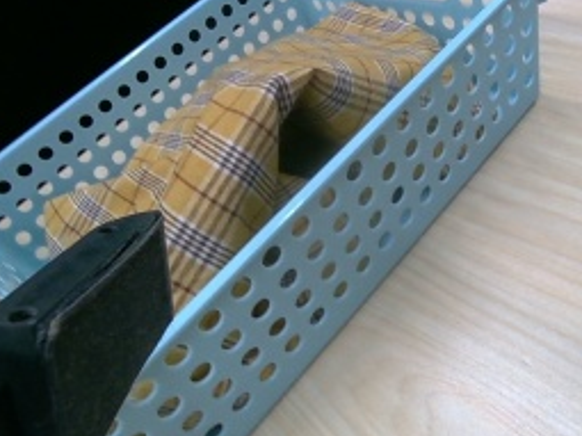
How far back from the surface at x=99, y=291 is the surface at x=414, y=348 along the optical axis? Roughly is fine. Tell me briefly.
About 14 centimetres further away.

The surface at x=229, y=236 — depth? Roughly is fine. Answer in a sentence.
I'd estimate 18 centimetres.

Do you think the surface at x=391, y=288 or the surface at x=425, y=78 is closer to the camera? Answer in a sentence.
That's the surface at x=425, y=78.

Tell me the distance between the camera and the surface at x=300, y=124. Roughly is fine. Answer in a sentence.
The camera is 21 centimetres from the surface at x=300, y=124.

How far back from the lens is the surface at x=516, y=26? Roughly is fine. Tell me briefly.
Around 22 centimetres.

